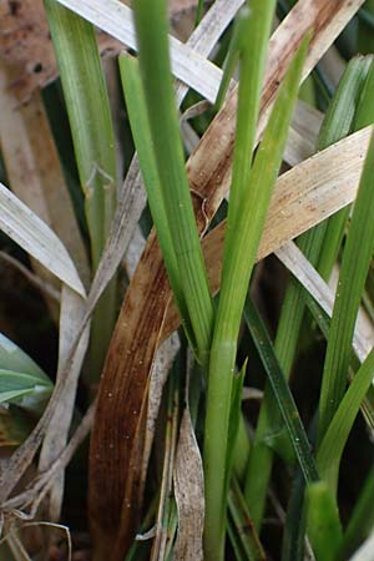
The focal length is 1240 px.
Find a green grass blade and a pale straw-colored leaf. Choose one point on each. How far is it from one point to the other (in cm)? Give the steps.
Green grass blade: pixel (268, 402), depth ≈ 25.4 cm
Pale straw-colored leaf: pixel (69, 394), depth ≈ 26.0 cm
Gap across the image ≈ 4.2 cm
Depth gap = 26.0 − 25.4 = 0.6 cm
Total distance = √(gap across the image² + depth gap²) = √(4.2² + 0.6²) = 4.2 cm
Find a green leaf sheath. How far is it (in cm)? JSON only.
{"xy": [152, 175], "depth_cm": 21.5}
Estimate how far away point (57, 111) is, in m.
0.304
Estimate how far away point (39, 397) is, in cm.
26.1
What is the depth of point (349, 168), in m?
0.237
